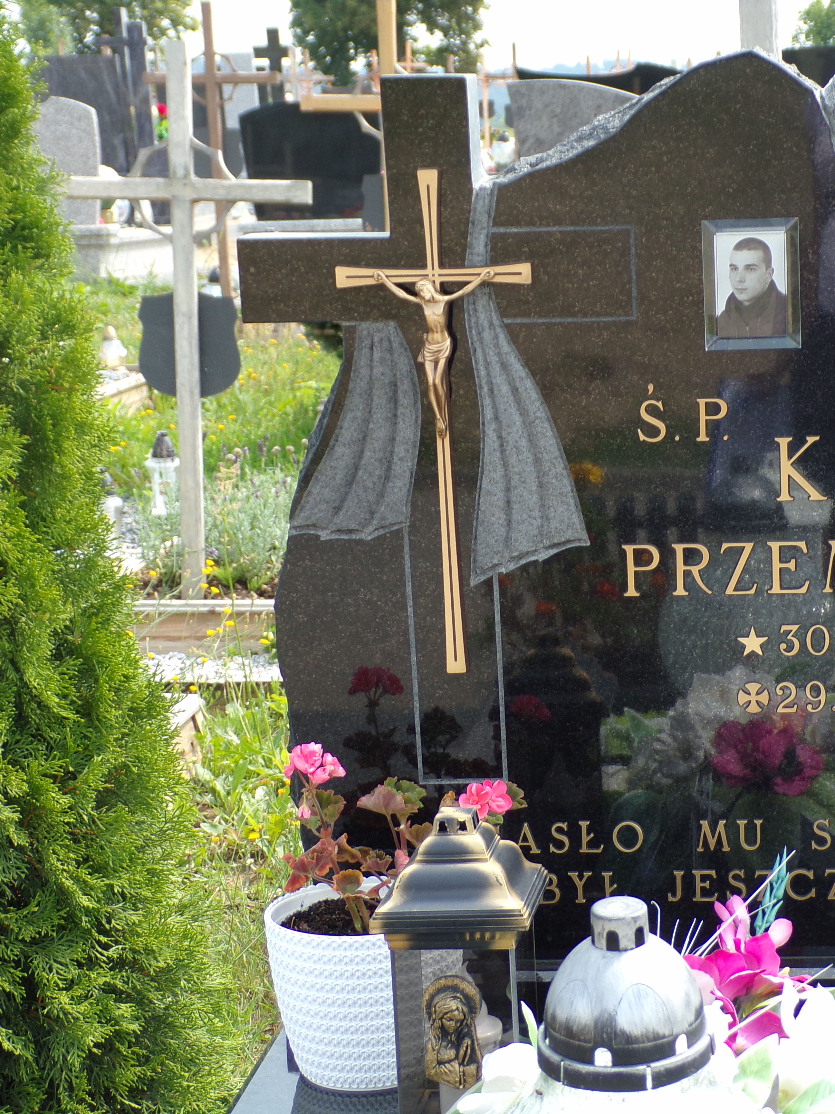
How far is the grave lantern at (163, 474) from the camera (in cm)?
636.5
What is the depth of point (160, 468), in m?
6.317
